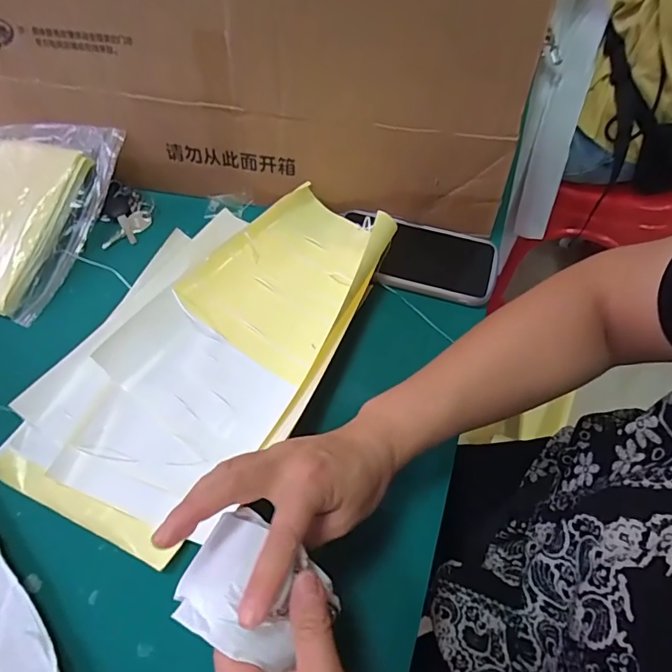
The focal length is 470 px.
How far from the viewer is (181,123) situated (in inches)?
19.66

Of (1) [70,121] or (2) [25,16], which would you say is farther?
(1) [70,121]

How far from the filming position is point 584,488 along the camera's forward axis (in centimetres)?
29.8

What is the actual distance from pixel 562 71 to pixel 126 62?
0.693 meters

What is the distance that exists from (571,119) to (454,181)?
1.668 feet

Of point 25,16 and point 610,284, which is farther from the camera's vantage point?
point 25,16

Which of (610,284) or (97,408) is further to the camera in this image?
(97,408)

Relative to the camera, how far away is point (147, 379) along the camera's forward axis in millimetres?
419

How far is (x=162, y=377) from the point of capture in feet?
1.377

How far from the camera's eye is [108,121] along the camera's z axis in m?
0.519

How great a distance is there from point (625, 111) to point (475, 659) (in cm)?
80.6

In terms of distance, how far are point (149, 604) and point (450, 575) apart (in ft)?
0.820

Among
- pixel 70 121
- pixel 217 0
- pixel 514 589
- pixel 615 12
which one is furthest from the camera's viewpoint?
pixel 615 12

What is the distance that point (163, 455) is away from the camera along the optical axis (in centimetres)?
38.3

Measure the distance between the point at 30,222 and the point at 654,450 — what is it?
22.43 inches

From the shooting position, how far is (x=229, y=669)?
0.761ft

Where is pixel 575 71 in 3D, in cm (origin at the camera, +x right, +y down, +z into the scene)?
(40.2, -44.4, 79.1)

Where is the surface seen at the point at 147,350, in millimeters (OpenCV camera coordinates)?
(-174, 13, 433)

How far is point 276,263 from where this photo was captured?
0.477m

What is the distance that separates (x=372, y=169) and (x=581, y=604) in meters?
0.412

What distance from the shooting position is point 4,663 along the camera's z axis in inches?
12.06

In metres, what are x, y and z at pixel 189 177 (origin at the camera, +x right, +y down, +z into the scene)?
(-0.169, -0.183, 0.545)

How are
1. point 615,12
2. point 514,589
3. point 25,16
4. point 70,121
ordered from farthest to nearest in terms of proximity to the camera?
point 615,12
point 70,121
point 25,16
point 514,589
